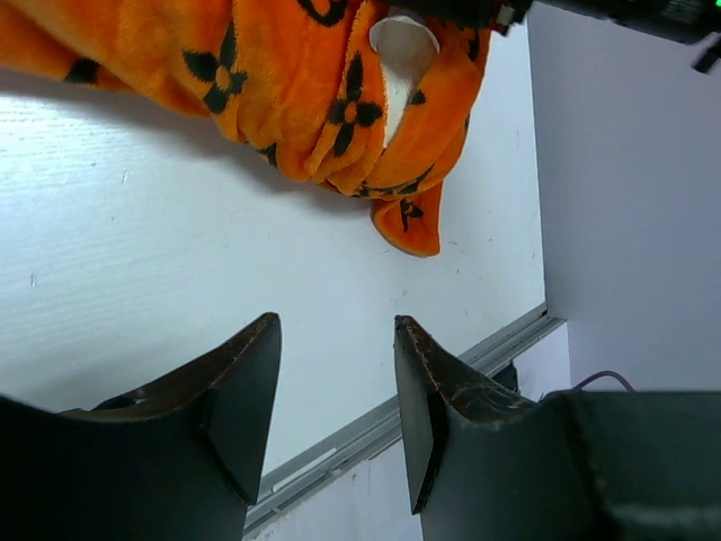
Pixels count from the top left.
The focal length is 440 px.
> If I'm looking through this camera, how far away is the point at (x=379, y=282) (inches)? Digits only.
17.8
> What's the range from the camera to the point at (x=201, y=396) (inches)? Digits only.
3.2
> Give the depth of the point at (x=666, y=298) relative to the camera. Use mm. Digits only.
646
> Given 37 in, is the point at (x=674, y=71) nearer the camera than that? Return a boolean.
True
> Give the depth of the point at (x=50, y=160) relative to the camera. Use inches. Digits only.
10.2
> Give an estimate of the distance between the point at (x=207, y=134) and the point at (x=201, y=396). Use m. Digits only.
0.284
